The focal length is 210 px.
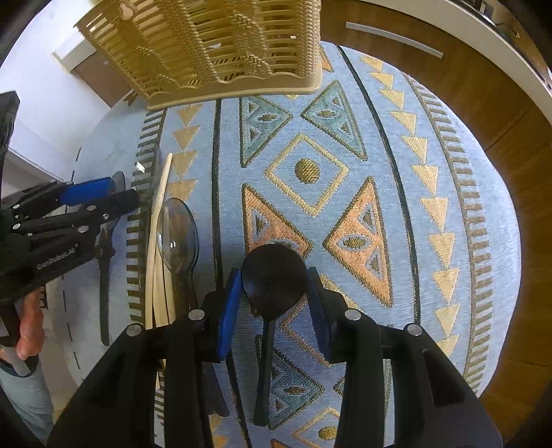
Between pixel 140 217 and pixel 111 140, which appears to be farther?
pixel 111 140

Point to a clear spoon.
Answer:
(178, 238)

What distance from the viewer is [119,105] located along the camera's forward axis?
229 millimetres

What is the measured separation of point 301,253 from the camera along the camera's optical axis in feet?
0.512

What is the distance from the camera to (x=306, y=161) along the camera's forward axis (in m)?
0.171

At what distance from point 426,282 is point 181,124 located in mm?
284

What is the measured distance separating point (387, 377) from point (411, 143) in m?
0.214

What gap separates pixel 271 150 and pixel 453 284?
0.668 feet

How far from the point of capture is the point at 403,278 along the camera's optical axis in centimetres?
14.2

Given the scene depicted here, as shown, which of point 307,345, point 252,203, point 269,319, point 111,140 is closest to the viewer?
point 269,319

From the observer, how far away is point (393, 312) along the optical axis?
0.137m

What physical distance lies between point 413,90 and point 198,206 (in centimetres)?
27.2

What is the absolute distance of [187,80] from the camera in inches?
6.75

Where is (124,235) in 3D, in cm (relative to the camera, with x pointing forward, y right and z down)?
(18.0, -15.6, 1.2)

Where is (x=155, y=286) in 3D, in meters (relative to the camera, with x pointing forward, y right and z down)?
(0.162, -0.106, 0.055)

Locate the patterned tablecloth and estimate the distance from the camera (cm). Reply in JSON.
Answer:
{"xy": [373, 165], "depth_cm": 16.3}

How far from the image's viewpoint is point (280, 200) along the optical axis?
0.547ft

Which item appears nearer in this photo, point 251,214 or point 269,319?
point 269,319

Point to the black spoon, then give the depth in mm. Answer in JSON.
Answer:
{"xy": [273, 276], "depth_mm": 121}

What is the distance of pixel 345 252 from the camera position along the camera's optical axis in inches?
5.99
